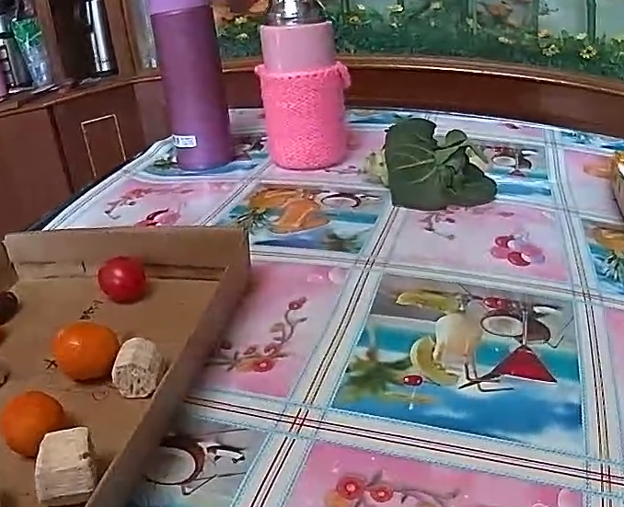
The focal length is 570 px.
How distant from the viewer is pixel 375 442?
23.7 centimetres

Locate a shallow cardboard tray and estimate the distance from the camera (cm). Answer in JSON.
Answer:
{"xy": [163, 401], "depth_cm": 23.0}

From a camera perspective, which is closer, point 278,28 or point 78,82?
point 278,28

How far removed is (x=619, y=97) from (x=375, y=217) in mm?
1048

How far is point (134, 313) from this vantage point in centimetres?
33.7

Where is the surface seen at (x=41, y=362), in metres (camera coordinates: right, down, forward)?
(-0.156, 0.058, 0.296)

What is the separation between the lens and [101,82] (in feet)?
4.934

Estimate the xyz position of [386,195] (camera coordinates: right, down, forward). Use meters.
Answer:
(0.064, -0.052, 0.490)

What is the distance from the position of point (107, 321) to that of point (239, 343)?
90mm

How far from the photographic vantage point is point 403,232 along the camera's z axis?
0.421m

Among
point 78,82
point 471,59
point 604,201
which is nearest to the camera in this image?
point 604,201

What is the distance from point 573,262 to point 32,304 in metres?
0.382

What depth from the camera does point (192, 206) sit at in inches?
19.44

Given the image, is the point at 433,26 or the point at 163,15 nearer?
the point at 163,15

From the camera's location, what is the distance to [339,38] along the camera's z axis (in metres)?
1.384

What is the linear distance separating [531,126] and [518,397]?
17.54 inches

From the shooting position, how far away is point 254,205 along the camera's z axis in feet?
1.583

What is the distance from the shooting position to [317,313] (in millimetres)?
332
